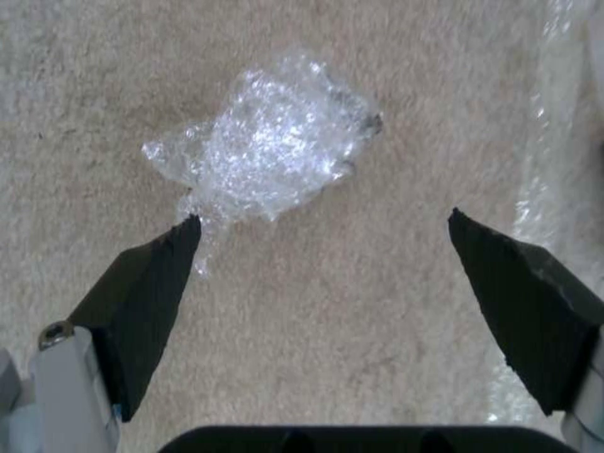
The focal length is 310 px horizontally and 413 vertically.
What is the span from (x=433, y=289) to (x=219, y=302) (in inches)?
6.43

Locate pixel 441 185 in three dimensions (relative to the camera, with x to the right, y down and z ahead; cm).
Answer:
(11.0, -2.5, 24.4)

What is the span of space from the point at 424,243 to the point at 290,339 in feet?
0.387

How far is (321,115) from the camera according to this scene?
224mm

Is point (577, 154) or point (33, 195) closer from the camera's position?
point (33, 195)

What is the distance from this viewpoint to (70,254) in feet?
0.656

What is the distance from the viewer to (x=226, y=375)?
21.6 cm

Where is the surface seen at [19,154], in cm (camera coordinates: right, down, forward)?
(-18.2, -3.5, 19.5)

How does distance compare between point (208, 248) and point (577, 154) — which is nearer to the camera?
point (208, 248)

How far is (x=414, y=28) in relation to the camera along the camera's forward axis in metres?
0.240

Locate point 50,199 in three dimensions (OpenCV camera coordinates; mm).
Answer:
(-165, -13, 198)

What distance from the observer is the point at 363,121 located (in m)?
0.232

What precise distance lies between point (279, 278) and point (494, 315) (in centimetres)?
14.7

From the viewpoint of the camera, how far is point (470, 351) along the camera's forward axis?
0.248 metres

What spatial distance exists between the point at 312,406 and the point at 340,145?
14.6 cm

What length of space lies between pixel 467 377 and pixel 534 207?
0.121 metres

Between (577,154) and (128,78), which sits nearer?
(128,78)

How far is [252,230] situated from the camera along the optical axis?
0.219 meters

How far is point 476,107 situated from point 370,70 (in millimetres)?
93

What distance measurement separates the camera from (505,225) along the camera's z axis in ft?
0.832

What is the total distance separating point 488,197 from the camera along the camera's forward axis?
9.89 inches
